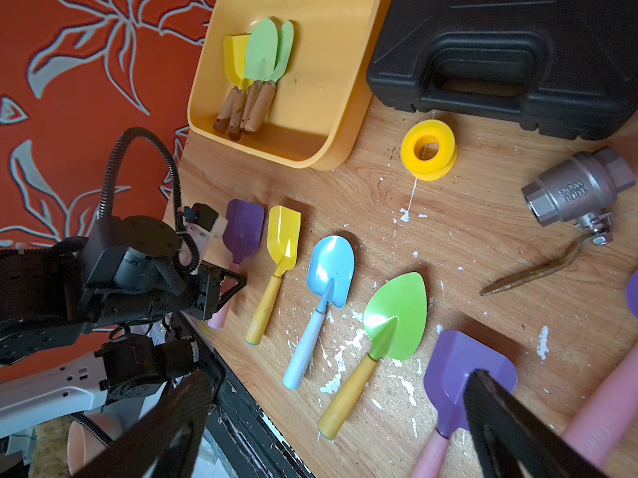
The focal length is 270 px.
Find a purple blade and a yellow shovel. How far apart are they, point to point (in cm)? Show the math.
Purple blade: at (243, 230), depth: about 48.4 cm
Yellow shovel: at (283, 218), depth: about 41.0 cm
Offset across the image: about 8.8 cm
Depth offset = 48.4 - 41.0 = 7.4 cm
Distance = sqrt(offset across the image^2 + depth offset^2) = sqrt(8.8^2 + 7.4^2) = 11.5 cm
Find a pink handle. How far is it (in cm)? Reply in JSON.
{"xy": [602, 420], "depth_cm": 19.9}
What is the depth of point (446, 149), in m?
0.285
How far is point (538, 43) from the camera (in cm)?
21.6
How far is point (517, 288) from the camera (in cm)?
26.2
